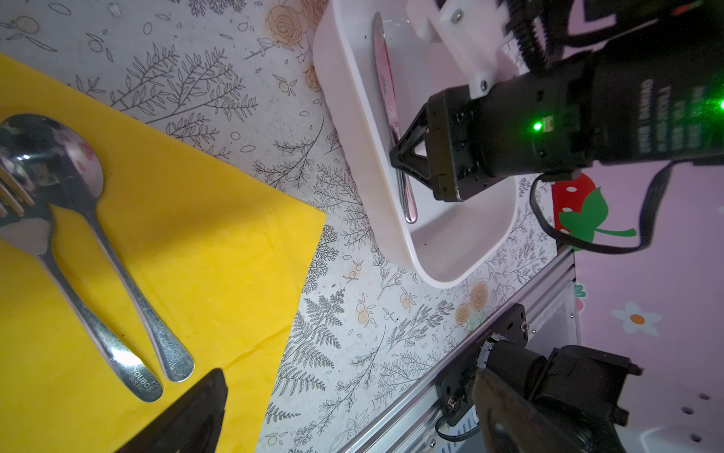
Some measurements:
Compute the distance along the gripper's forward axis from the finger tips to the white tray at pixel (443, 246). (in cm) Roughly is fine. Along the gripper's pointing direction, the white tray at pixel (443, 246) lies ahead of the fingertips by 18 cm.
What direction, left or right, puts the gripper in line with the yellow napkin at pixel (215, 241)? Relative to my fingers, the yellow napkin at pixel (215, 241) is on my left.
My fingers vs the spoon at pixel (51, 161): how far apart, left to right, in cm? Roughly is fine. Seen from the wrist camera, the spoon at pixel (51, 161) is offset from the fingertips by 15 cm to the left.
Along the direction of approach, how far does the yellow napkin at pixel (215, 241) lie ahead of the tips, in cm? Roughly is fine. The approach depth from the fingertips to the yellow napkin at pixel (215, 241) is about 10 cm.
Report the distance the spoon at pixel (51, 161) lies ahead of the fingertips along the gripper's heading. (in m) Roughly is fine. The approach-axis offset between the TCP and the spoon at pixel (51, 161) is 0.07 m.
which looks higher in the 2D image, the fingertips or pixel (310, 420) The fingertips are higher in the 2D image.
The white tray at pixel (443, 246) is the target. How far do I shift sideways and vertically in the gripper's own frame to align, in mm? Aligning the claw with the white tray at pixel (443, 246) in the tool frame takes 105 mm to the right and 45 mm down.
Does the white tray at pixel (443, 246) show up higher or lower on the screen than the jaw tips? The white tray at pixel (443, 246) is higher in the camera image.
